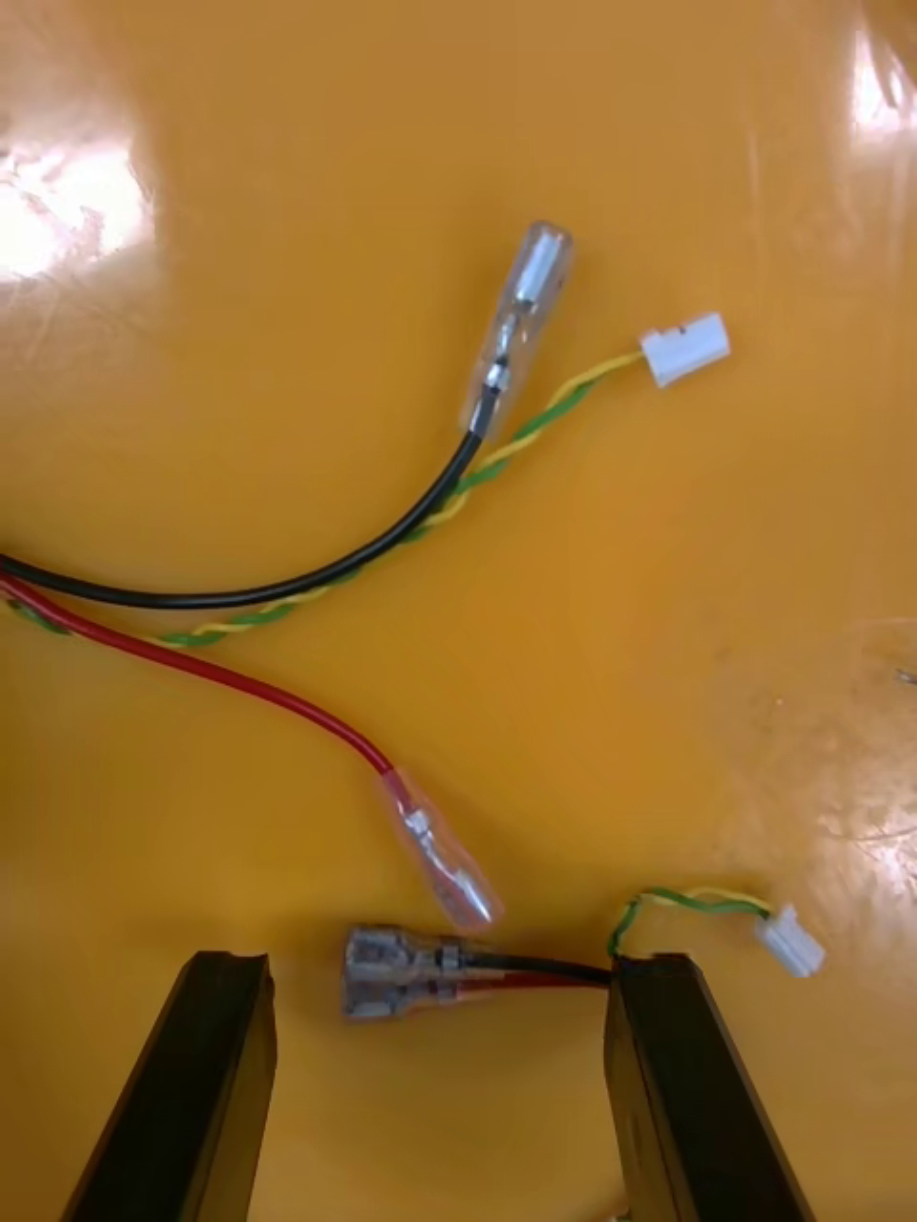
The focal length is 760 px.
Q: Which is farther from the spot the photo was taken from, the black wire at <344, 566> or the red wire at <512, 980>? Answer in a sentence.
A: The red wire is further away.
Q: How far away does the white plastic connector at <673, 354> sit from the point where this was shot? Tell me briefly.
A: Somewhere near 7.8 centimeters.
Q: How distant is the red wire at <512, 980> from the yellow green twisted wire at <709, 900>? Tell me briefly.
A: Somewhere around 3.0 centimeters.
